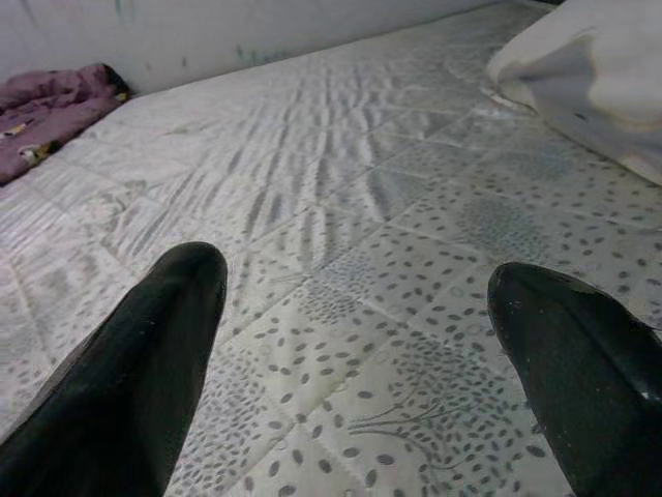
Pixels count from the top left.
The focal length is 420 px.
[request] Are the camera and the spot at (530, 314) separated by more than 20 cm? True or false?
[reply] False.
